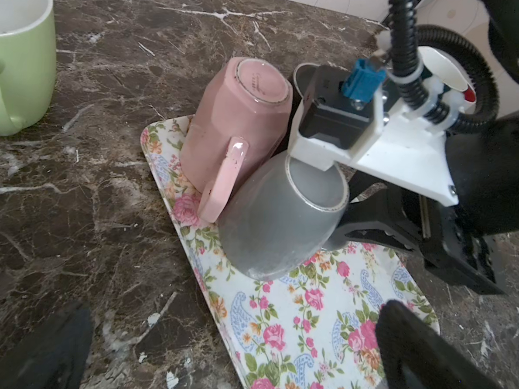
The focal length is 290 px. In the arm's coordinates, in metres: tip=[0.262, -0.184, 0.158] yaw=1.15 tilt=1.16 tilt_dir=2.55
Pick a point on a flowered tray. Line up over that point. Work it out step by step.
Flowered tray: at (295, 324)
Going straight down, the gripper lands at: (148, 362)
Offset right in the picture ≈ 0.120 m
Offset up in the picture ≈ 0.028 m
Picture right, in the arm's axes = (cos(yaw), sin(yaw)) = (cos(1.15), sin(1.15)) = (0.408, 0.913)
Picture up, in the arm's axes = (-sin(yaw), cos(yaw)) = (-0.913, 0.408)
Move = offset right × picture right + offset up × picture up = 0.120 × (0.408, 0.913) + 0.028 × (-0.913, 0.408) = (0.023, 0.121) m
Goal = tip + move = (0.262, -0.184) + (0.023, 0.121) = (0.285, -0.063) m
Length of the move = √(0.023² + 0.121²) = 0.123 m
Lined up before moving (within 0.02 m)? 0.123 ≥ 0.02, so no
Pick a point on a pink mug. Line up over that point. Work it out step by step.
Pink mug: at (240, 121)
Going straight down, the gripper lands at: (148, 362)
Offset right in the picture ≈ 0.029 m
Offset up in the picture ≈ 0.134 m
Picture right, in the arm's axes = (cos(yaw), sin(yaw)) = (cos(1.15), sin(1.15)) = (0.408, 0.913)
Picture up, in the arm's axes = (-sin(yaw), cos(yaw)) = (-0.913, 0.408)
Move = offset right × picture right + offset up × picture up = 0.029 × (0.408, 0.913) + 0.134 × (-0.913, 0.408) = (-0.111, 0.081) m
Goal = tip + move = (0.262, -0.184) + (-0.111, 0.081) = (0.151, -0.103) m
Length of the move = √((-0.111)² + 0.081²) = 0.137 m
Lined up before moving (within 0.02 m)? 0.137 ≥ 0.02, so no
